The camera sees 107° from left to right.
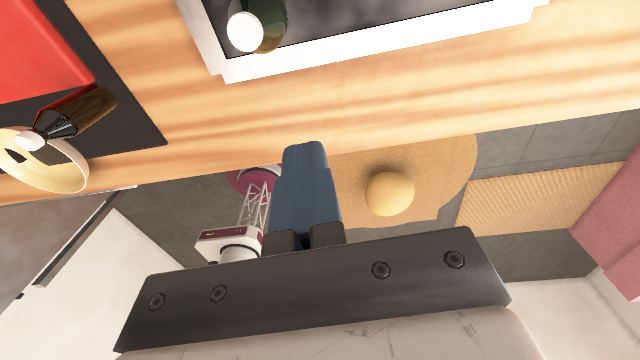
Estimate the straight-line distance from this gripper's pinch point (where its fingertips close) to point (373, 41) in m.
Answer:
0.367

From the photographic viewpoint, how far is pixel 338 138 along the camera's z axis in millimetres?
562

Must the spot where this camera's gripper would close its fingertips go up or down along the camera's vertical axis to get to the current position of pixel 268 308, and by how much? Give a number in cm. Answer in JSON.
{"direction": "down", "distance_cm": 3.7}

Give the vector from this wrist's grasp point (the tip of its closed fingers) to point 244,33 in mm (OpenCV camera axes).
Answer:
(-66, -133, 95)

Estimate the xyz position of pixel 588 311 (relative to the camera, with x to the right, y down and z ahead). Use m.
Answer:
(2.982, 1.460, 2.661)

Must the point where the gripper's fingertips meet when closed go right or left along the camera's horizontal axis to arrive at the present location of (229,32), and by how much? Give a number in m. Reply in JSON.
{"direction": "left", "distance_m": 0.080}

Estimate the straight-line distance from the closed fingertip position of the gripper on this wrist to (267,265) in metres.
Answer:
0.071

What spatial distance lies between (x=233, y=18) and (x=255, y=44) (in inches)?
1.05

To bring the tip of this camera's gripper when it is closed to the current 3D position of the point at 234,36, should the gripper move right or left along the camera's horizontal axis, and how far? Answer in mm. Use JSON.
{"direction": "left", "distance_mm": 76}

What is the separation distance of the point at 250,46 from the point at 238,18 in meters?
0.024

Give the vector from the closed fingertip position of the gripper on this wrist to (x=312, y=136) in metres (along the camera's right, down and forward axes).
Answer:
(-0.012, -0.096, 0.428)

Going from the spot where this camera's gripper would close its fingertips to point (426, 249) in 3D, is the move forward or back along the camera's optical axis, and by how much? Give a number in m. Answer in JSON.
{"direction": "back", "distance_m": 0.070}

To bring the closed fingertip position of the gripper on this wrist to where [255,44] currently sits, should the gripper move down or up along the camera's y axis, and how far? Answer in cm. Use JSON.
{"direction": "up", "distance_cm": 12.6}

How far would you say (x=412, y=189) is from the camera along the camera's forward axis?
1.572 m

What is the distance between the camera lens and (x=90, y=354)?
179.5 cm

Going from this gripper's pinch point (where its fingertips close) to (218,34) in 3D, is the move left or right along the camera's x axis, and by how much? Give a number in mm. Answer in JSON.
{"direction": "left", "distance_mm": 167}

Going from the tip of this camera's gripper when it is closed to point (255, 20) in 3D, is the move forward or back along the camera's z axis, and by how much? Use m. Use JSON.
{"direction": "forward", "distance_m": 0.090}

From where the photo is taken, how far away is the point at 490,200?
1.989 metres

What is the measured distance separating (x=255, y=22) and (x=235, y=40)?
0.026 meters

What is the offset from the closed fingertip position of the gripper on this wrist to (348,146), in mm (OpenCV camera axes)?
(74, -75, 446)
